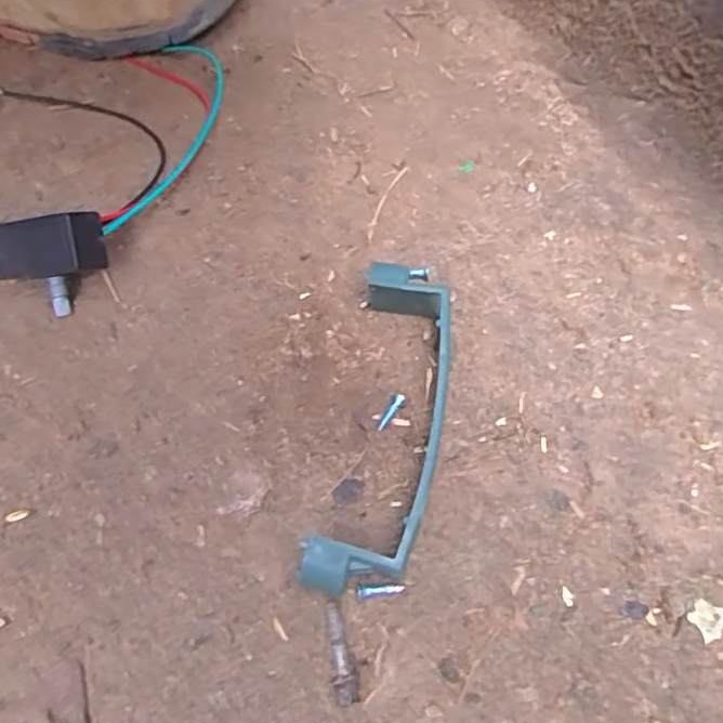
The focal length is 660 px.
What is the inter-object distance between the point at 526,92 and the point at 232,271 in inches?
6.65

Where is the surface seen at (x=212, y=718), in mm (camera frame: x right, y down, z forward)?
(-46, 110, 210)

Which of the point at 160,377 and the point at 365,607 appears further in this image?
the point at 160,377

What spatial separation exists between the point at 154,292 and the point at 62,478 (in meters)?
0.082

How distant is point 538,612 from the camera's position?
0.218 metres

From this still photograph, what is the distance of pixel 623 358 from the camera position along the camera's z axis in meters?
0.256

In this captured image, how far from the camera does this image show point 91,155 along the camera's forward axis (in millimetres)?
315

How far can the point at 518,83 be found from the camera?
1.044ft

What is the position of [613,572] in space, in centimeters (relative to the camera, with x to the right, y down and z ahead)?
(8.5, 7.1, 22.3)

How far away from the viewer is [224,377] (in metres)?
0.260

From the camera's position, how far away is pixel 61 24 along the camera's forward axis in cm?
33.0

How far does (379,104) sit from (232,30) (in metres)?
0.096

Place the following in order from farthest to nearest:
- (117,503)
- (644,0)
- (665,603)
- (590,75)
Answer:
(590,75) → (644,0) → (117,503) → (665,603)

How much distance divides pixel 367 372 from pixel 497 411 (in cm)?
5.2

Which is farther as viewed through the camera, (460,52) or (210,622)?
(460,52)

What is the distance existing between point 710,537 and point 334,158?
22.2 cm

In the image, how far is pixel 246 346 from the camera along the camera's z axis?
266 millimetres

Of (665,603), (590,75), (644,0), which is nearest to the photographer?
(665,603)

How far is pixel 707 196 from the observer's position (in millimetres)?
278

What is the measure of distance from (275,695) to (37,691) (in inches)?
2.96

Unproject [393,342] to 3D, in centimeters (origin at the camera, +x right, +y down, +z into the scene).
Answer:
(1.3, -0.8, 26.4)

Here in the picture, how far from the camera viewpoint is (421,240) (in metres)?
0.285

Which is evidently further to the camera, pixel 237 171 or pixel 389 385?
pixel 237 171
